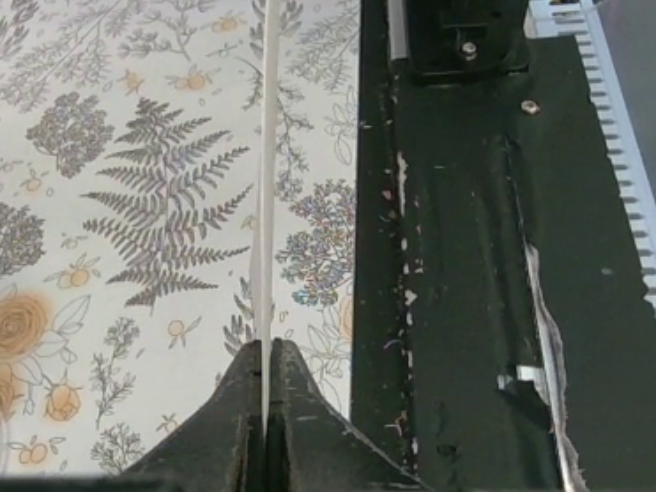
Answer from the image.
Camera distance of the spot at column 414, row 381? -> 0.318 metres
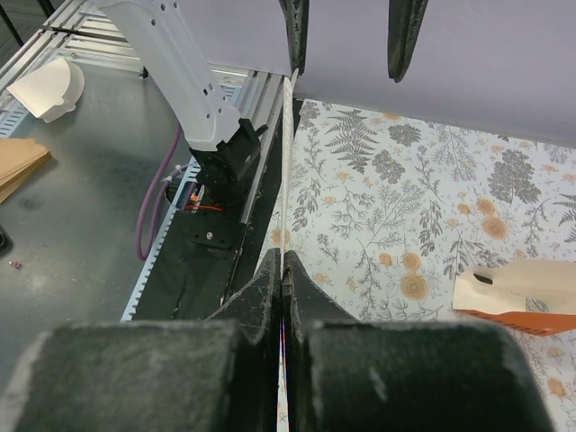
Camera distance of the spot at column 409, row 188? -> 0.603 metres
